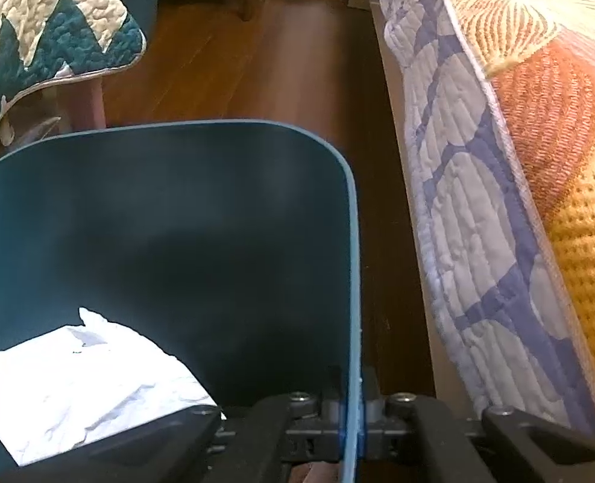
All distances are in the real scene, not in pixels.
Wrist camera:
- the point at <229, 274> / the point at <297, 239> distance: 5 cm
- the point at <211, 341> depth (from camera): 25 cm
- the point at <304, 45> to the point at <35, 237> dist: 108 cm
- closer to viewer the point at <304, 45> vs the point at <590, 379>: the point at <590, 379>
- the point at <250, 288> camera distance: 23 cm
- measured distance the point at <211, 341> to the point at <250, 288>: 5 cm
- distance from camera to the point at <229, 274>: 23 cm
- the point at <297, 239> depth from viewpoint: 20 cm
